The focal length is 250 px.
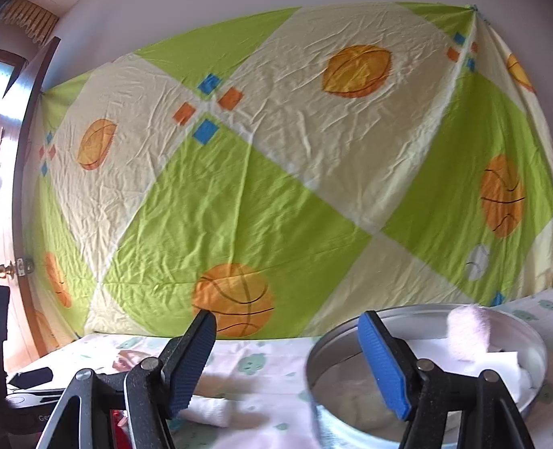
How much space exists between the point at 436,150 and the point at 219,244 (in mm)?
401

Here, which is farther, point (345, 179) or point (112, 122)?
point (112, 122)

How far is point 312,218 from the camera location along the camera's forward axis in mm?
373

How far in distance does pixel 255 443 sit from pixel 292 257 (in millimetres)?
271

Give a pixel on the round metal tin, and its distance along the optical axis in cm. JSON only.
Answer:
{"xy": [350, 388], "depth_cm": 21.3}

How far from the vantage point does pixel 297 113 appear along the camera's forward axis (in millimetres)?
374

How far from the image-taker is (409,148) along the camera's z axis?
0.35m

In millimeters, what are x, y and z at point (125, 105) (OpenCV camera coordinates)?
(-330, -269, 425)

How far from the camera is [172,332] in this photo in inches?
17.17

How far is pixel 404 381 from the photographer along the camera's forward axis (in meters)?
0.06

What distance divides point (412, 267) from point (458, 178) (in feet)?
0.62

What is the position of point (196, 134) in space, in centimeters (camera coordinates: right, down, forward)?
(-13.9, -15.9, 39.7)

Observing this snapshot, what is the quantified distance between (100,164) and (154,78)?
218 millimetres

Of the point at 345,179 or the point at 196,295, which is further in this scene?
the point at 196,295

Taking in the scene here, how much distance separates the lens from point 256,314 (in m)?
0.41

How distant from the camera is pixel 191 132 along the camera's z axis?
0.40 meters

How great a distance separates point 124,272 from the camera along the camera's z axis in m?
0.42

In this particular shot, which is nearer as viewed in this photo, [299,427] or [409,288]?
[299,427]
